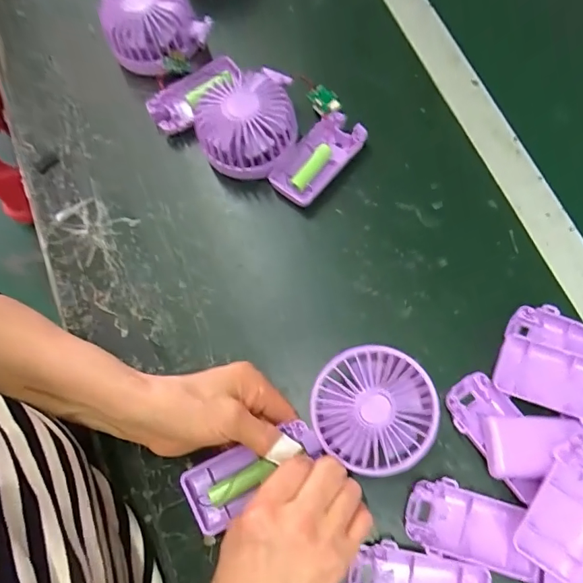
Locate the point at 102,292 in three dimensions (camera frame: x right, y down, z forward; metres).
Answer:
(-0.162, 0.004, 0.417)

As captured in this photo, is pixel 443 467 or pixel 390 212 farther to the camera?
pixel 390 212

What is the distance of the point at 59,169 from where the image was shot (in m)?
0.47

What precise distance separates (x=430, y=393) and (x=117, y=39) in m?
0.45

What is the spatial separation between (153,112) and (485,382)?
399 millimetres

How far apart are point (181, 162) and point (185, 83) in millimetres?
74

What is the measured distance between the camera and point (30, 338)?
0.33 metres

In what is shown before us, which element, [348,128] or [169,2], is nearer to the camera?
[348,128]

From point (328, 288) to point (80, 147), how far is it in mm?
292

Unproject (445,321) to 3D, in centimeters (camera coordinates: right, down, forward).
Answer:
(12.9, 2.6, 36.7)

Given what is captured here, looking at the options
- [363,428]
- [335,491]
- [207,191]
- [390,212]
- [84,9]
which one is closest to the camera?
[335,491]

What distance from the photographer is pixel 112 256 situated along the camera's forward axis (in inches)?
16.89

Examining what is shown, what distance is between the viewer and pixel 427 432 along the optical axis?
0.30m

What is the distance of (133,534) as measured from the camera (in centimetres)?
32.1

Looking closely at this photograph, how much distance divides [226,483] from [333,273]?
188 mm

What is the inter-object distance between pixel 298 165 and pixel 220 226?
0.09 m

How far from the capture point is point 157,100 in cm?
48.6

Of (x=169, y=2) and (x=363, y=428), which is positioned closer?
(x=363, y=428)

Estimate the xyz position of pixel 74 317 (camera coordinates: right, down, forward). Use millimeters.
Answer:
(-182, 25, 407)

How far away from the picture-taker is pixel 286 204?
424mm

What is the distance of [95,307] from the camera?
411mm

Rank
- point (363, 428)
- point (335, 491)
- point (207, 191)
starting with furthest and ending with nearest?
point (207, 191)
point (363, 428)
point (335, 491)

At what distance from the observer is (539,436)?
11.79 inches
